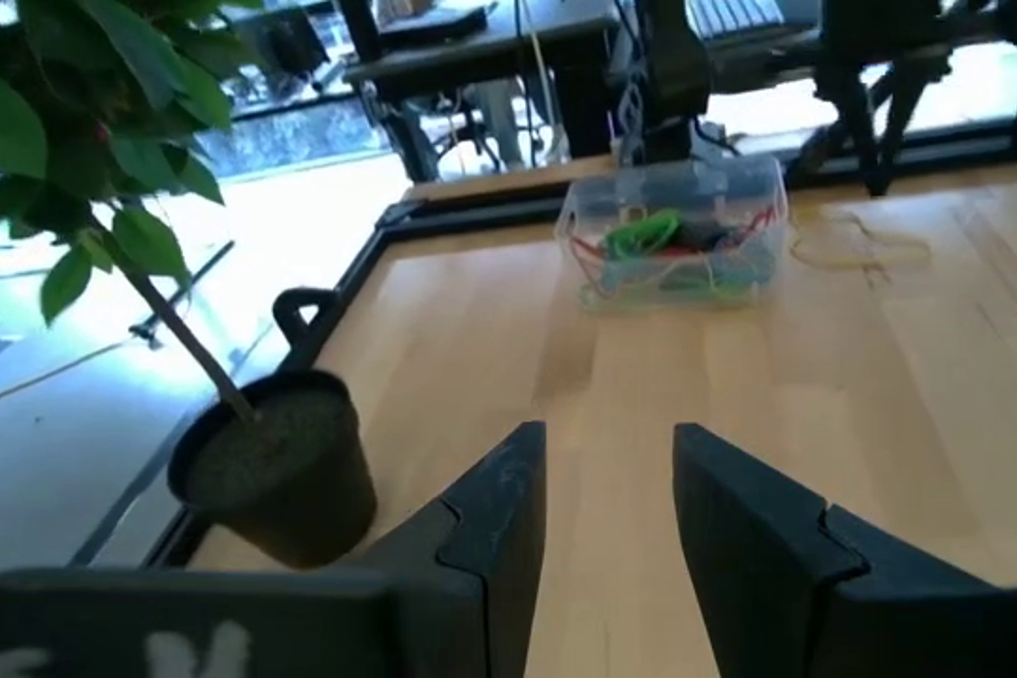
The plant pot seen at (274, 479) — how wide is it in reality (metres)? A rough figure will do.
0.14 metres
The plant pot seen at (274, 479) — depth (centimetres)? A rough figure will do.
37 centimetres
